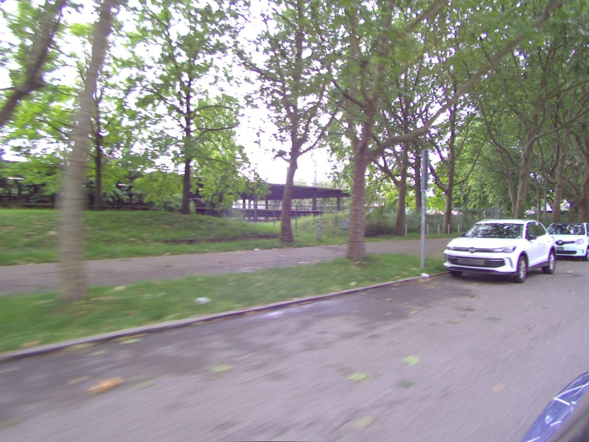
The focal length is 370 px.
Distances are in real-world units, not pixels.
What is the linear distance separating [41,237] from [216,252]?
21.3 feet

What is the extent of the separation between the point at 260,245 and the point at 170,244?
3.92m

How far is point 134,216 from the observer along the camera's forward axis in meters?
17.9

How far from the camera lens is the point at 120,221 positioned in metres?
16.9

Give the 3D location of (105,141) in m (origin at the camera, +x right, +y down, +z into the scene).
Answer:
(-13.05, -5.23, 24.32)

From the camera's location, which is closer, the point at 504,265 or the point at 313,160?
the point at 504,265

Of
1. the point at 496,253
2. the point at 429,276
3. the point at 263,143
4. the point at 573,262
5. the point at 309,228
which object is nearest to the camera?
the point at 496,253

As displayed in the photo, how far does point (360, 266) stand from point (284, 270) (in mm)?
2414

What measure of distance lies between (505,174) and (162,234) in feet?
158

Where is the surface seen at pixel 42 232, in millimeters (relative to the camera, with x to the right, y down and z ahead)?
(-9661, 422, 13460)

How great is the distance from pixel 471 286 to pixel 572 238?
386 inches

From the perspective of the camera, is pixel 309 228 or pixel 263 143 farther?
pixel 309 228

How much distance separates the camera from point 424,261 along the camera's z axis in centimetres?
1160

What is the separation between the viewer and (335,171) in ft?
91.2

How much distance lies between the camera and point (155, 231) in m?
16.1

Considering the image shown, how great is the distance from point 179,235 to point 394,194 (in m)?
36.3

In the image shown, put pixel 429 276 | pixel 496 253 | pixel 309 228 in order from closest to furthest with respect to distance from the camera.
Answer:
pixel 496 253, pixel 429 276, pixel 309 228

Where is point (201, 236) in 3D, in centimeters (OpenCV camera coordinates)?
(-439, 70, 1695)

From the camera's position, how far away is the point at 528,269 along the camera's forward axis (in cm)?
1005

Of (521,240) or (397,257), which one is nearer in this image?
(521,240)

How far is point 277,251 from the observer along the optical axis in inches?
573

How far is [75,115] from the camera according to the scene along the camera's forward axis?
17.4 ft

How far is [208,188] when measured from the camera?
2886 centimetres
